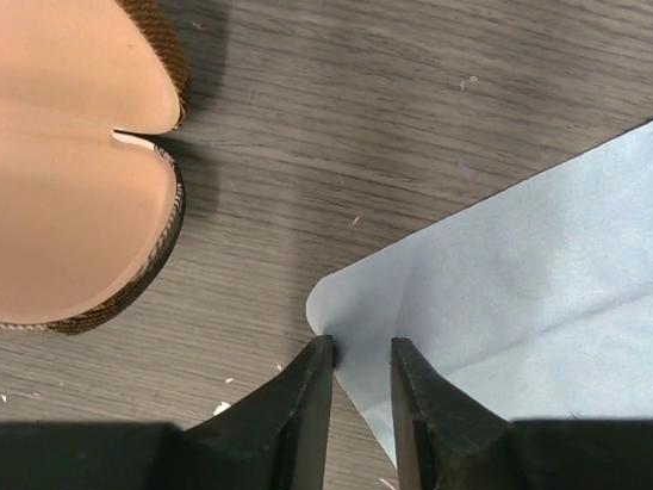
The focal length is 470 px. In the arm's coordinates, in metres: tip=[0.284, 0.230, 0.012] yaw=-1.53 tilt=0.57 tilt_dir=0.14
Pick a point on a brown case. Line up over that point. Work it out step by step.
Brown case: at (92, 74)
Where the gripper would land: (361, 345)
Offset right in the picture ≈ -0.067 m
Offset up in the picture ≈ 0.080 m
Picture right, in the arm's axes = (cos(yaw), sin(yaw)) = (cos(-1.53), sin(-1.53)) = (0.041, -0.999)
Picture up, in the arm's axes = (-sin(yaw), cos(yaw)) = (0.999, 0.041)
Move = offset right × picture right + offset up × picture up = -0.067 × (0.041, -0.999) + 0.080 × (0.999, 0.041) = (0.077, 0.070) m
New position = tip + move = (0.284, 0.230) + (0.077, 0.070) = (0.361, 0.300) m
Distance to move = √(0.077² + 0.070²) = 0.104 m
Already lined up (within 0.02 m)? 0.104 ≥ 0.02, so no
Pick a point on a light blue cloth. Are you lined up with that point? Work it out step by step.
Light blue cloth: at (590, 292)
Where the gripper would land: (361, 345)
Offset right in the picture ≈ 0.070 m
Offset up in the picture ≈ 0.019 m
Picture right, in the arm's axes = (cos(yaw), sin(yaw)) = (cos(-1.53), sin(-1.53)) = (0.041, -0.999)
Picture up, in the arm's axes = (-sin(yaw), cos(yaw)) = (0.999, 0.041)
Move = offset right × picture right + offset up × picture up = 0.070 × (0.041, -0.999) + 0.019 × (0.999, 0.041) = (0.022, -0.069) m
New position = tip + move = (0.284, 0.230) + (0.022, -0.069) = (0.306, 0.161) m
Distance to move = √(0.022² + (-0.069)²) = 0.072 m
Lined up (within 0.02 m)? 0.072 ≥ 0.02, so no
